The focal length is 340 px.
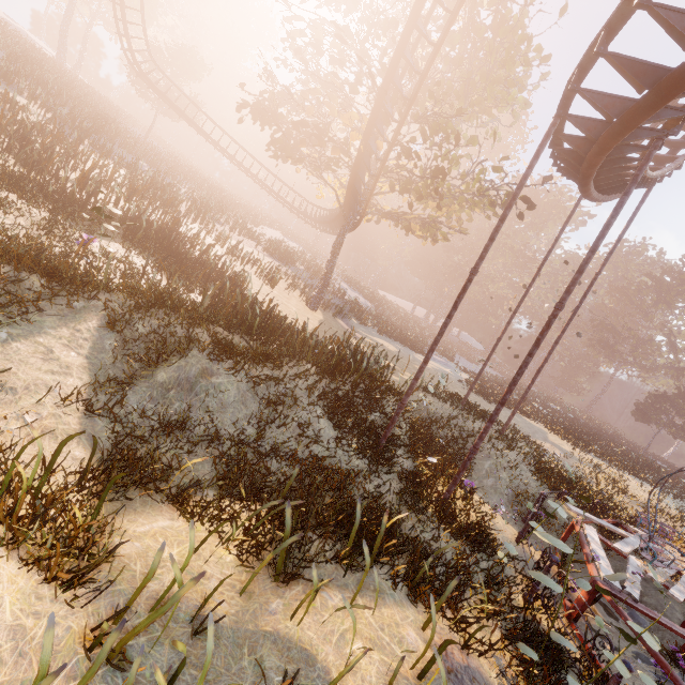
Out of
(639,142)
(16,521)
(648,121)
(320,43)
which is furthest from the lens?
(320,43)

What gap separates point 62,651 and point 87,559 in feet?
2.63

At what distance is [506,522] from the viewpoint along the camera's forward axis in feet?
33.1

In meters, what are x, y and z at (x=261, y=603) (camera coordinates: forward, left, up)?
(4.56, 1.08, -3.47)

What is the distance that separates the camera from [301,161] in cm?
1798

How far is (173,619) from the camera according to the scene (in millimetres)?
3689

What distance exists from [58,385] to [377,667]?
6513mm

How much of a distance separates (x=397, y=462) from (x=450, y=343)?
5192cm

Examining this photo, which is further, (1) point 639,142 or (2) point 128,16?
(2) point 128,16

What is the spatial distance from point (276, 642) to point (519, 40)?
2151 centimetres

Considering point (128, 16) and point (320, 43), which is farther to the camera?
point (128, 16)

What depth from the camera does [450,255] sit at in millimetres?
57500

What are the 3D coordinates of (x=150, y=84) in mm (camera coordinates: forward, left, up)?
(29547, 16574, 22299)

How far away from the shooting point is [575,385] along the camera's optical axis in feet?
202

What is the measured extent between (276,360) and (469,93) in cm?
1837

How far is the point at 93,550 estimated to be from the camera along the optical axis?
3.83m

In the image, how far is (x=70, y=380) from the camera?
625cm

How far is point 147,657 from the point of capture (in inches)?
128

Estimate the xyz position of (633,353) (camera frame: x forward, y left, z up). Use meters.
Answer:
(49.00, -41.57, -1.61)

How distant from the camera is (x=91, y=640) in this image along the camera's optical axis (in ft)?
10.1

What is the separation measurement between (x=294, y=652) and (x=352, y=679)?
74 centimetres

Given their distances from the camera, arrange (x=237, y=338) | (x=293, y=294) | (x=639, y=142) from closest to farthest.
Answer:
1. (x=237, y=338)
2. (x=639, y=142)
3. (x=293, y=294)

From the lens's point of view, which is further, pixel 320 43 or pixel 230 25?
pixel 230 25
